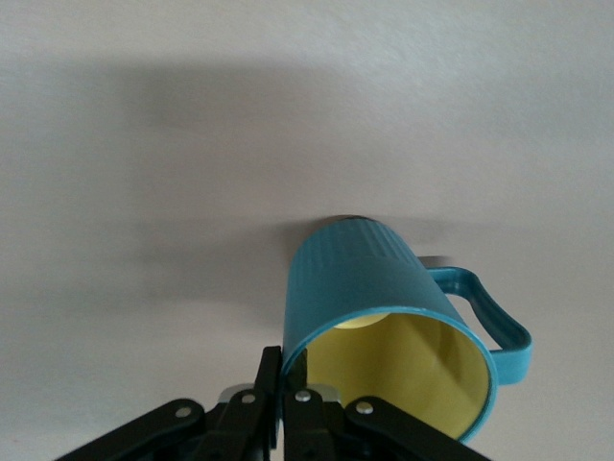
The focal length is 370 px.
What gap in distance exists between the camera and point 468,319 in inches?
9.56

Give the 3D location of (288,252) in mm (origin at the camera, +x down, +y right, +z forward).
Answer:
(12, -13, 221)

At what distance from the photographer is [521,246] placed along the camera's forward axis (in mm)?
225

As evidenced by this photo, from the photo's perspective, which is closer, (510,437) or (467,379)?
(467,379)

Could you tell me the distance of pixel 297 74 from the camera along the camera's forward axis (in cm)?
18.4

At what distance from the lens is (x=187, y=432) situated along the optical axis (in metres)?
0.104

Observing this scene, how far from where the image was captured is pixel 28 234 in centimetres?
21.1

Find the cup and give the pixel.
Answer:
[389, 317]

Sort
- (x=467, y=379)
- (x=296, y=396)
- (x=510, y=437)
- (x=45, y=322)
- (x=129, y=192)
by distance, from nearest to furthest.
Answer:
(x=296, y=396) → (x=467, y=379) → (x=129, y=192) → (x=45, y=322) → (x=510, y=437)

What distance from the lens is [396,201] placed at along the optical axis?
0.211 meters

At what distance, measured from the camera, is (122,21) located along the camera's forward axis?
17.2 centimetres

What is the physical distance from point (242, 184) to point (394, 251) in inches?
3.52

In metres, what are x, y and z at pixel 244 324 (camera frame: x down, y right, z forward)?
(0.059, -0.042, 0.240)

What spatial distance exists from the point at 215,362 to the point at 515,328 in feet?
0.603

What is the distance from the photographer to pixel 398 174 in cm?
20.5

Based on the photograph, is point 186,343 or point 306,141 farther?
point 186,343

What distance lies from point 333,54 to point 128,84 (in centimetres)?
10.3

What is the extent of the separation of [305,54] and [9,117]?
15.3 cm
